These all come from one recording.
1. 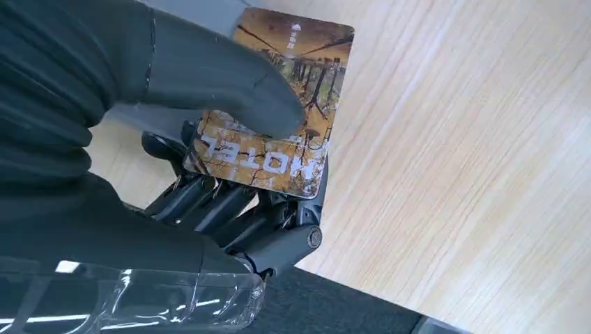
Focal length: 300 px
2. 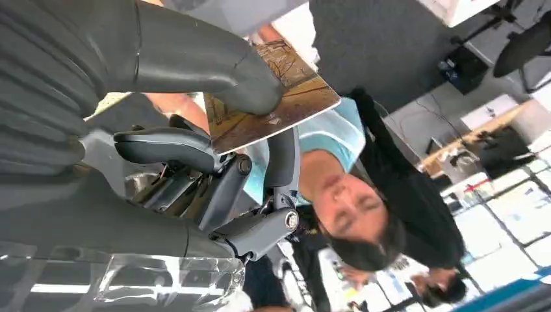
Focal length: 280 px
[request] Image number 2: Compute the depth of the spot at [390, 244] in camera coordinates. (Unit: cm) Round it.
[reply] Somewhere near 64 cm.
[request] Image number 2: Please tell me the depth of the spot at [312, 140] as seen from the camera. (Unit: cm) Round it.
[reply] Depth: 80 cm.
